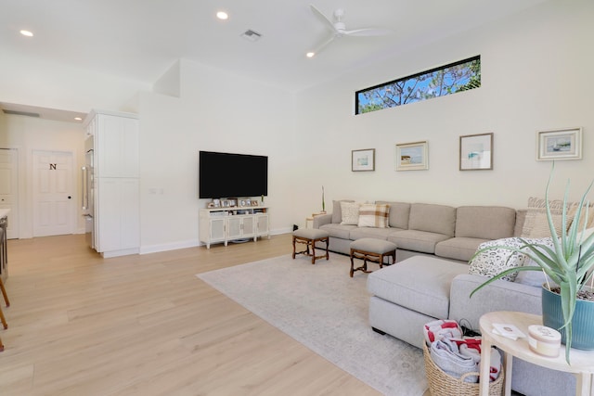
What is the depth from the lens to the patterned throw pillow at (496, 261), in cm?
184.5
